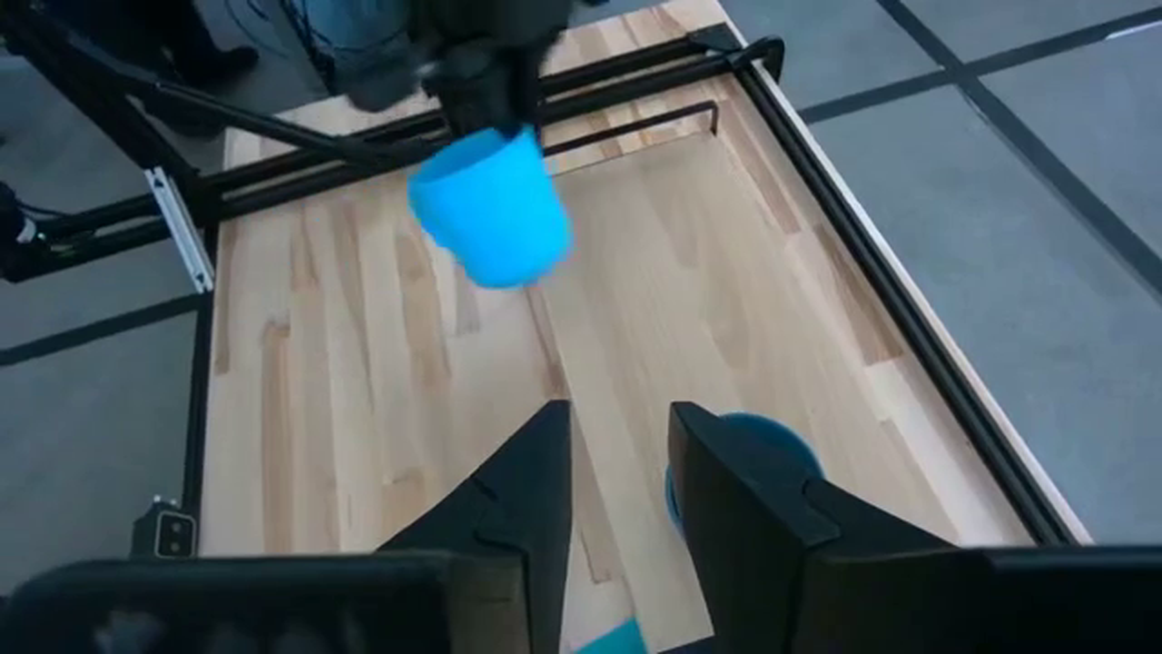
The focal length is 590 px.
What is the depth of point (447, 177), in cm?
37.3
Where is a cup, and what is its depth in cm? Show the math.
Position in the image: (482, 197)
Endpoints: (460, 140), (518, 285)
Apparent size = sqrt((518 - 460)^2 + (285 - 140)^2) = 156 px
Real size: about 10.5 cm
Depth = focal length * real size / apparent size = 590 * 10.5 / 156 = 39.7 cm
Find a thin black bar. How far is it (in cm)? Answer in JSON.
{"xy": [1035, 509], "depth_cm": 48.1}
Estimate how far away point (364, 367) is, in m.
0.649
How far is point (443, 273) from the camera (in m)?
0.701
